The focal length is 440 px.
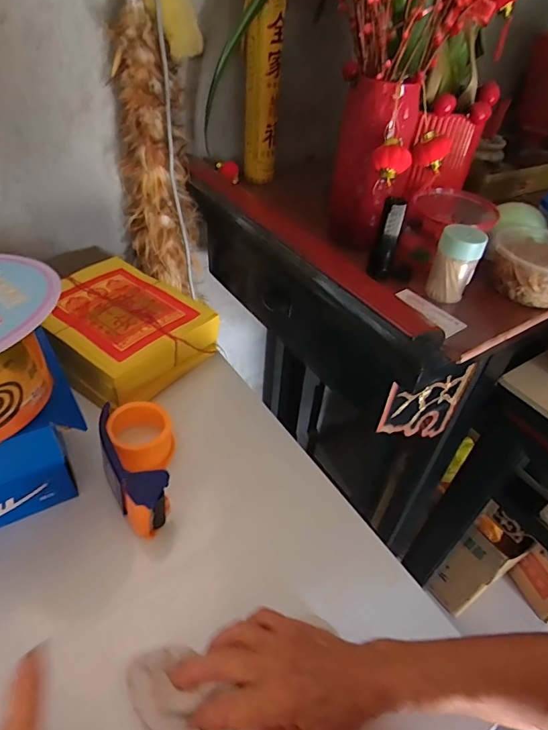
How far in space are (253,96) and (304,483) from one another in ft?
1.95

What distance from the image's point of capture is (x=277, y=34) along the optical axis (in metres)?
0.64

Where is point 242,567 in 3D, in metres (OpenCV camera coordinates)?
(-0.033, 0.211, 0.457)

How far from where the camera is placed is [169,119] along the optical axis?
2.064 ft

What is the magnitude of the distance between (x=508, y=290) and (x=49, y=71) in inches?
25.67

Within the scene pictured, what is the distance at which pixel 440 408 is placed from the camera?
67.3 centimetres

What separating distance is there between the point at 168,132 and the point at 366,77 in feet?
0.96

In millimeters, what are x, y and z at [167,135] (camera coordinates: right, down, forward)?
(-154, -330, 643)

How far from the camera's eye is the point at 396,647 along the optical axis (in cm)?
34.5

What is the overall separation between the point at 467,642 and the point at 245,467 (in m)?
0.28

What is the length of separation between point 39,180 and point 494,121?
78.2 centimetres

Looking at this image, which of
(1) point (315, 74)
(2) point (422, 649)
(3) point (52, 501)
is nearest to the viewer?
(2) point (422, 649)

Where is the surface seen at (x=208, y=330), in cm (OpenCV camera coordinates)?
(-8.9, -4.7, 60.7)

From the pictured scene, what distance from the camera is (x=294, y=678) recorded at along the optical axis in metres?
0.32

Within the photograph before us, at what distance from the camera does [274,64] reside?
0.67 m

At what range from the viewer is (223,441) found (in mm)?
567

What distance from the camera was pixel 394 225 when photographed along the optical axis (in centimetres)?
52.3

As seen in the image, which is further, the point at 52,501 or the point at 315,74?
the point at 315,74

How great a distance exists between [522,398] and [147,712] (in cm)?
62.5

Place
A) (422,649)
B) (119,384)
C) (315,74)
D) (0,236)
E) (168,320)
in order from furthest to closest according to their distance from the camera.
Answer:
(315,74) → (0,236) → (168,320) → (119,384) → (422,649)

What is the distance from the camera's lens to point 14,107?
591mm

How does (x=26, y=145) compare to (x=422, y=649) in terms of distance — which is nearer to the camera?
(x=422, y=649)

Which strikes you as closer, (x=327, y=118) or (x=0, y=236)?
(x=0, y=236)
